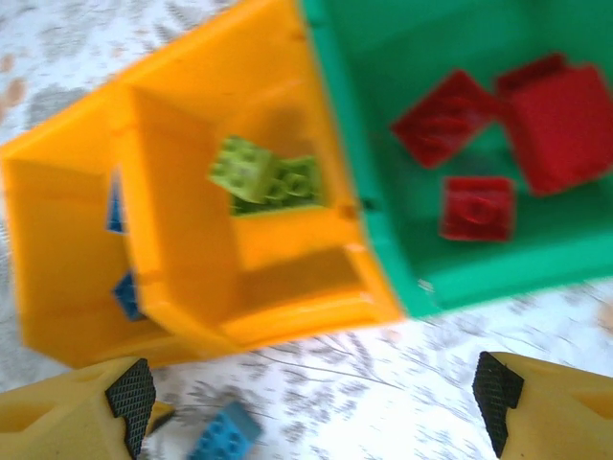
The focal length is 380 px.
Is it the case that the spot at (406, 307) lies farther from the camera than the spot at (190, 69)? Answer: no
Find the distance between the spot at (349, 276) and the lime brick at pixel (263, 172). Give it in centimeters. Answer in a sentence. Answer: Between the spot at (349, 276) and the lime brick at pixel (263, 172), the distance is 8.3 cm.
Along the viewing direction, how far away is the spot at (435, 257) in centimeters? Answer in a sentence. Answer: From the viewpoint of this photo, the spot at (435, 257) is 21.8 cm away.
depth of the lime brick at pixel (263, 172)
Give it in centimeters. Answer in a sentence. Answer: The range from the camera to the lime brick at pixel (263, 172) is 22.1 cm.
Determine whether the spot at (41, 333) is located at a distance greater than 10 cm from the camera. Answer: yes
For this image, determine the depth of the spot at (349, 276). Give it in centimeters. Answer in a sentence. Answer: From the lens, the spot at (349, 276) is about 23.7 cm away.
